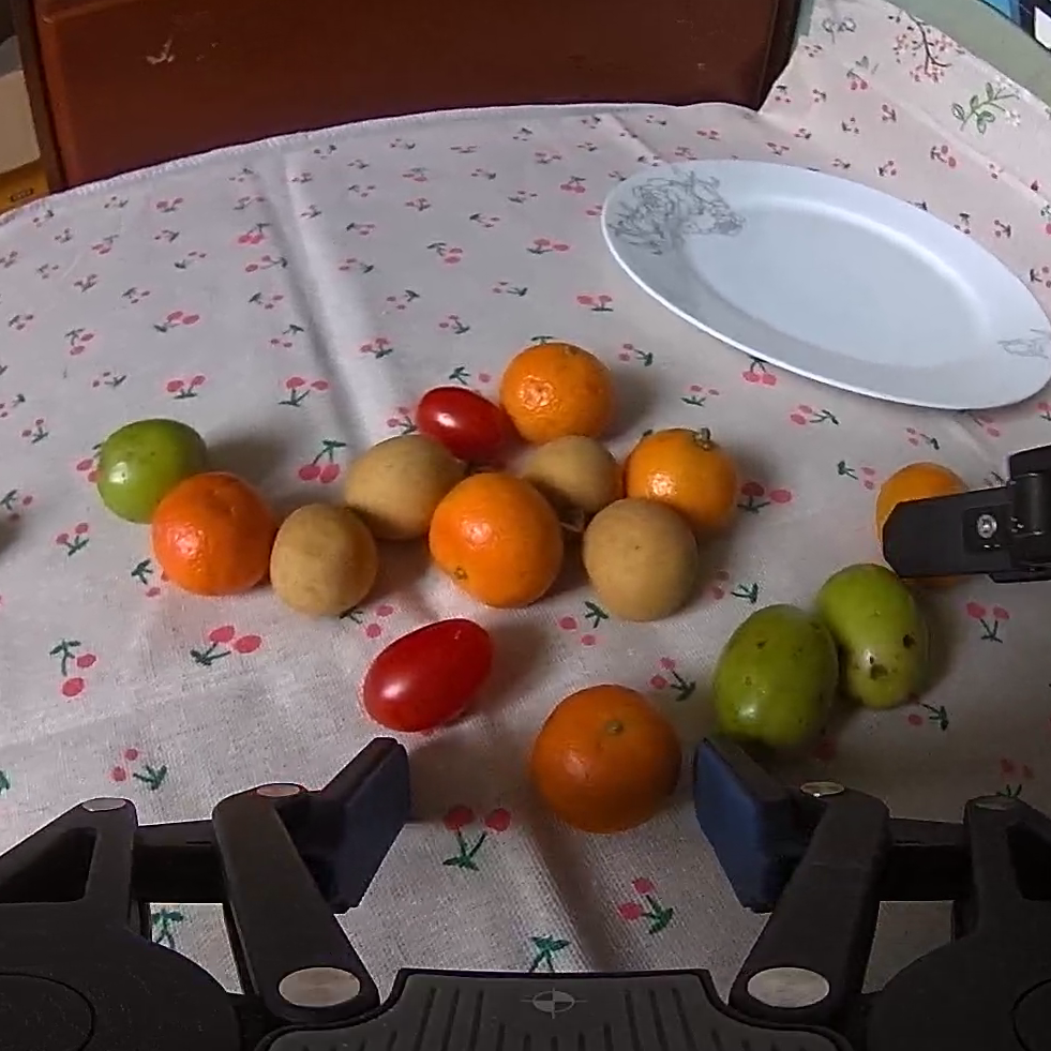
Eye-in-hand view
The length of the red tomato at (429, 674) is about 3.2 centimetres.
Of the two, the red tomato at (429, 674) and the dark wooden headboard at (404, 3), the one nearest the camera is the red tomato.
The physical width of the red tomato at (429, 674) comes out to 2.2 centimetres.
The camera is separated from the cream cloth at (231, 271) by 29.8 centimetres.
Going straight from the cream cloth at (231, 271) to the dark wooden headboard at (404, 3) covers 18.7 centimetres.
